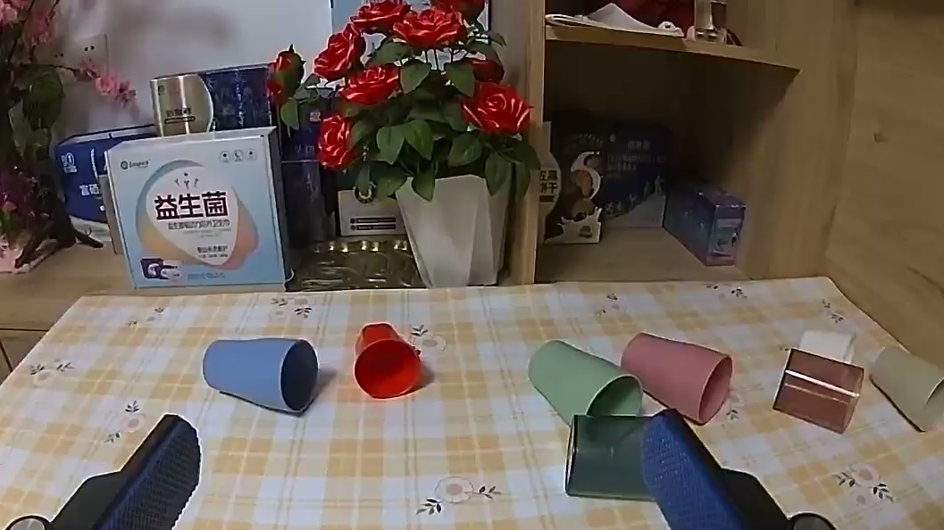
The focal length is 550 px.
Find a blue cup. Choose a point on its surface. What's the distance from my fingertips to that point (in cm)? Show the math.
Where the fingertips would meet: at (416, 401), depth ≈ 13.1 cm
Blue cup: at (269, 372), depth ≈ 49.4 cm
Forward = object depth − fingertip depth = 49.4 − 13.1 = 36.3 cm
Right of the fingertips ≈ -13.8 cm
Down from the fingertips ≈ 7.2 cm
Distance = √(forward² + right² + down²) = √(36.3² + (-13.8)² + 7.2²) = 39.5 cm
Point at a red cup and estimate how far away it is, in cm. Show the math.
Location: (388, 364)
Edge pixels: (355, 360), (419, 360)
Apparent span = 419 − 355 = 64 px
True span ≈ 6.6 cm
Depth = focal length × true span ÷ apparent span = 550 × 6.6 ÷ 64 = 56.7 cm
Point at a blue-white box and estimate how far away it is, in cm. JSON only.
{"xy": [195, 202], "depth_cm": 79.5}
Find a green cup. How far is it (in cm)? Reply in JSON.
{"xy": [577, 380], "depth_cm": 47.5}
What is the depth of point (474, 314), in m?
0.703
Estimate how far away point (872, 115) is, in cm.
61.0
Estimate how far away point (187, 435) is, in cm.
10.3
